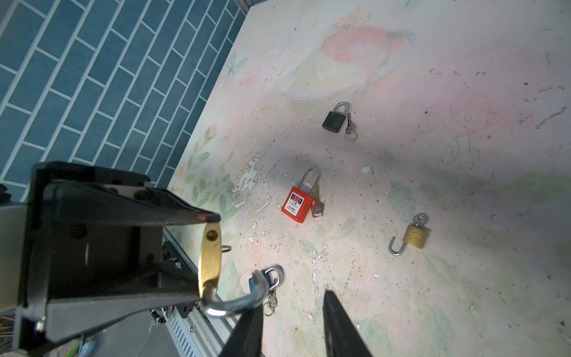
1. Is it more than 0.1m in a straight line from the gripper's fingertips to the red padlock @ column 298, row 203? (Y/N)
Y.
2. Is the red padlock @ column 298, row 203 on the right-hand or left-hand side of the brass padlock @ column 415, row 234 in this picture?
left
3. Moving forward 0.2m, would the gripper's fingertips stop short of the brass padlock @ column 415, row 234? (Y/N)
N.
